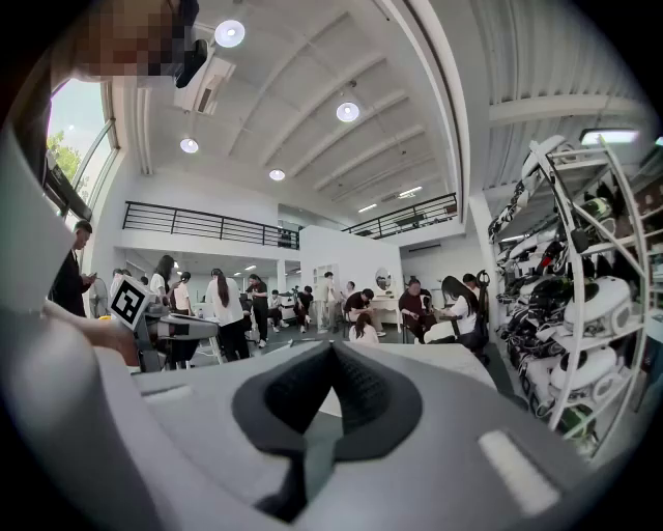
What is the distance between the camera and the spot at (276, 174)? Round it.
About 17 feet.
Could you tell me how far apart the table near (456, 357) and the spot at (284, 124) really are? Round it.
About 22 feet.
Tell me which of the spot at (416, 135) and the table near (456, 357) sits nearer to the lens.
The table near (456, 357).
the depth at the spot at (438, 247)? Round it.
About 16 feet.
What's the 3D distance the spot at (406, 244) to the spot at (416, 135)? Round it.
About 14 feet.
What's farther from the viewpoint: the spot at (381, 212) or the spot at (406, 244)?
The spot at (381, 212).
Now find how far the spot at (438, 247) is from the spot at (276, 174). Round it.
About 21 feet.
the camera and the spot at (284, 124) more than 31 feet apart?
No.
